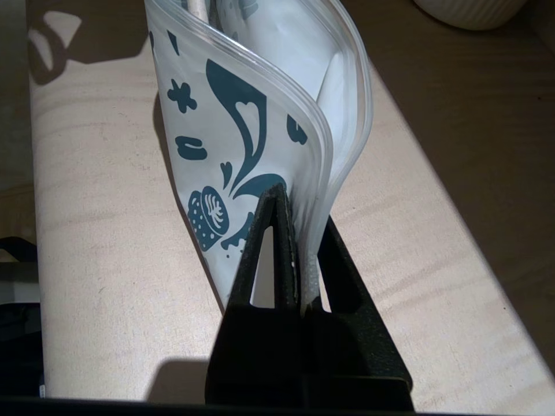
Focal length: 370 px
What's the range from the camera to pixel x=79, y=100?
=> about 7.6 in
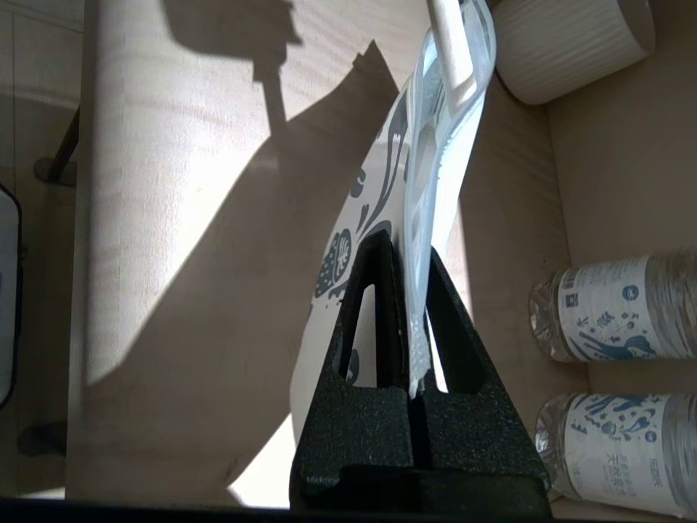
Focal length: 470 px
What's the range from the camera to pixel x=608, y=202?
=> about 15.0 in
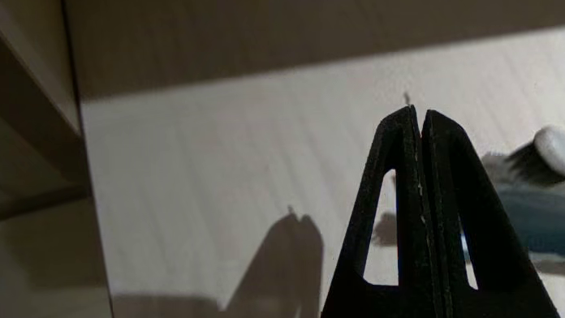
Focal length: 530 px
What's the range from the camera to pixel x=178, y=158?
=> about 8.9 in
